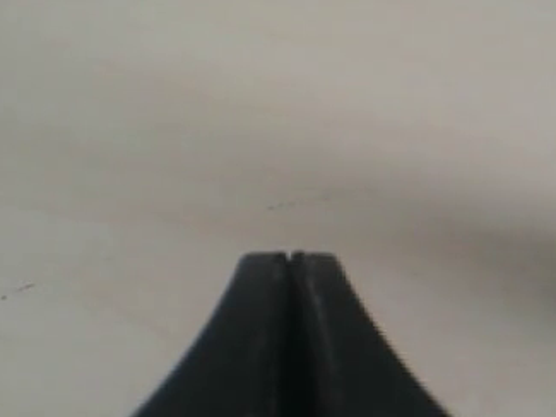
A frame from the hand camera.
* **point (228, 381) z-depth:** 3.4 inches
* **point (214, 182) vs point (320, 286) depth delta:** 11.1 inches
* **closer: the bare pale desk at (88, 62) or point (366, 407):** point (366, 407)
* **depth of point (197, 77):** 17.5 inches
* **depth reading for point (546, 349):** 13.7 inches
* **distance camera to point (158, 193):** 14.9 inches
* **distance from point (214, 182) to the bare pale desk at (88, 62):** 4.3 inches
